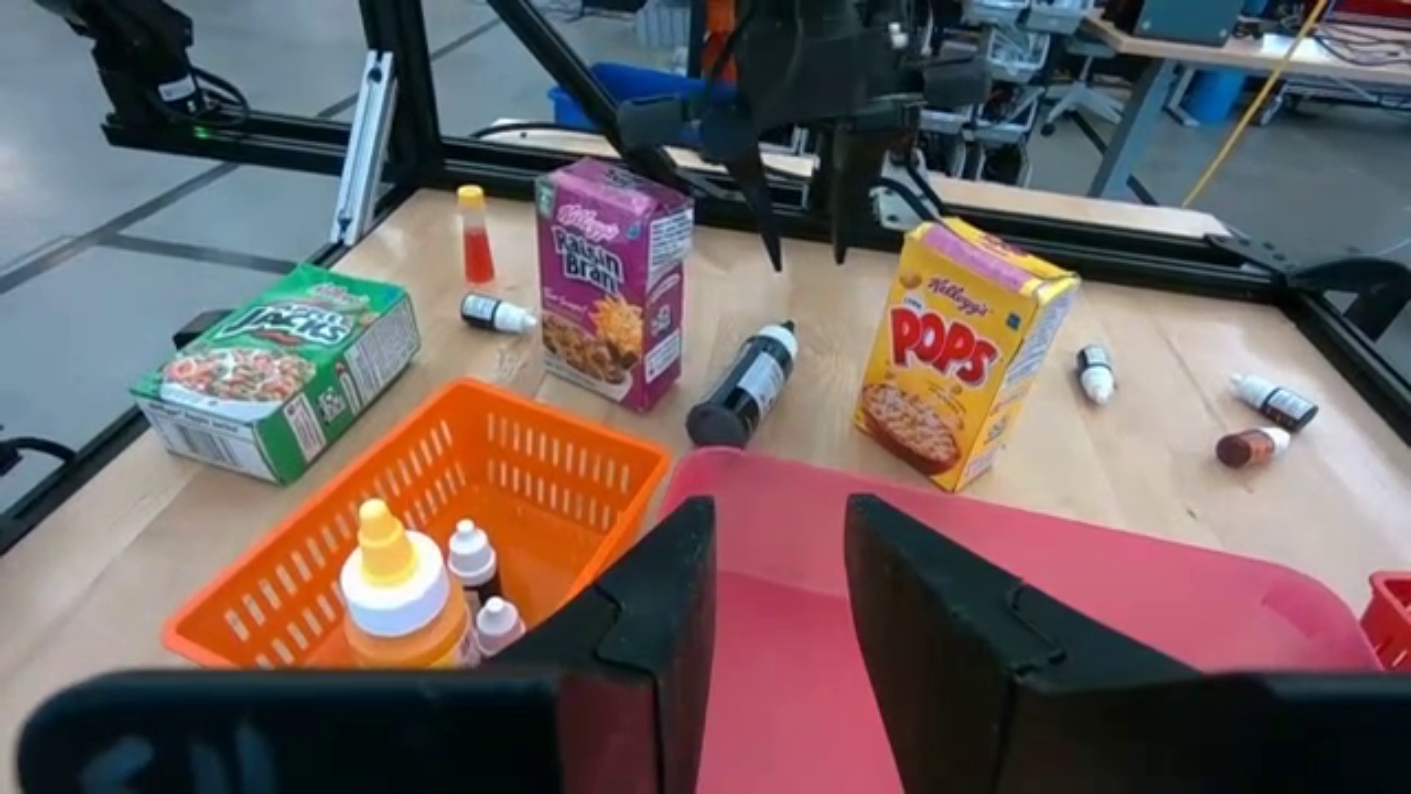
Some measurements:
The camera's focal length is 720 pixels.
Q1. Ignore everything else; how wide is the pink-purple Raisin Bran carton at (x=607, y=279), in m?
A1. 0.077 m

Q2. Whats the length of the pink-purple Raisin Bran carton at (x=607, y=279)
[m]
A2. 0.130 m

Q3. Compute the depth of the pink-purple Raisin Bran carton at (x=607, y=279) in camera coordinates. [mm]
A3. 364 mm

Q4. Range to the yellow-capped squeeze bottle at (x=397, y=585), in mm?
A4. 196 mm

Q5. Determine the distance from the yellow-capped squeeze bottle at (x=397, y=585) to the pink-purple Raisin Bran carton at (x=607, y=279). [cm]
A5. 20.5 cm

